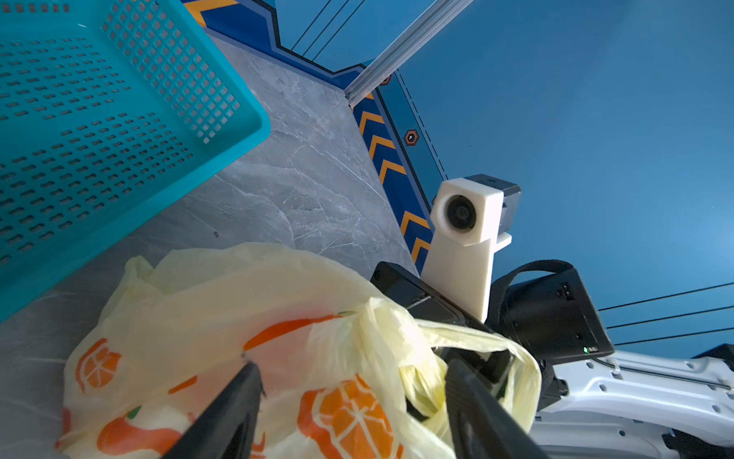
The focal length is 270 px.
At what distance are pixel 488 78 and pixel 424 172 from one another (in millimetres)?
264

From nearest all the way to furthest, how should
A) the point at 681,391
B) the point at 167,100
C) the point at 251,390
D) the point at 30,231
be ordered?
the point at 251,390, the point at 30,231, the point at 681,391, the point at 167,100

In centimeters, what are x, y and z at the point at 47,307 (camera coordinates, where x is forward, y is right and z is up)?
(21.7, -26.5, -6.1)

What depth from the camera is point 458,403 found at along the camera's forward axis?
0.087 m

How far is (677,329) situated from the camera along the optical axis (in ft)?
1.889

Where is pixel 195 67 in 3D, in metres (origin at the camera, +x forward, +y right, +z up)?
(0.325, -0.213, 0.188)

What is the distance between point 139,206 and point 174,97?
21.5 cm

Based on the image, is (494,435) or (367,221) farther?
(367,221)

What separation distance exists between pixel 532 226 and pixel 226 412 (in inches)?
29.33

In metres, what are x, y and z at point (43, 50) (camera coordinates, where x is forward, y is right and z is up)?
(0.270, -0.344, 0.178)

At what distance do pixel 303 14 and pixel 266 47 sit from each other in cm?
10.7

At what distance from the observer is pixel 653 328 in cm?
59.3

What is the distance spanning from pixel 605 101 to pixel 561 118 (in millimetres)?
75

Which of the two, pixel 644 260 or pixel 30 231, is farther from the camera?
pixel 644 260

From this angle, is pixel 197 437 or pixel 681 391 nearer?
pixel 197 437

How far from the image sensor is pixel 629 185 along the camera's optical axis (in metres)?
0.579

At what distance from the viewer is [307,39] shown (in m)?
0.624

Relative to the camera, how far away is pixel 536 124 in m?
0.645

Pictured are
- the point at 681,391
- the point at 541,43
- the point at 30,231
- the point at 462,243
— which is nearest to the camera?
the point at 462,243

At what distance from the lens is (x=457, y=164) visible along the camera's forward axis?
2.440 ft

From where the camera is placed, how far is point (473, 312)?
18.7cm

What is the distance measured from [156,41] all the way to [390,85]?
2.045 feet

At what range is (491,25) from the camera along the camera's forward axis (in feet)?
2.171
